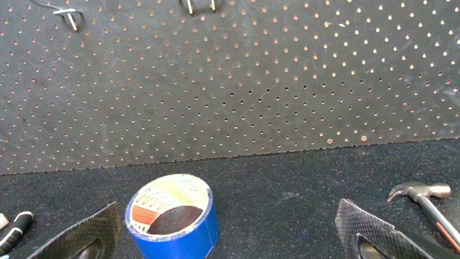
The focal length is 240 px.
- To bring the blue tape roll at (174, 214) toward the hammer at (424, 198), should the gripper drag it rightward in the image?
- yes
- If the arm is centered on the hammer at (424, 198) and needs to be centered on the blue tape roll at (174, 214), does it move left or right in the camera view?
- left
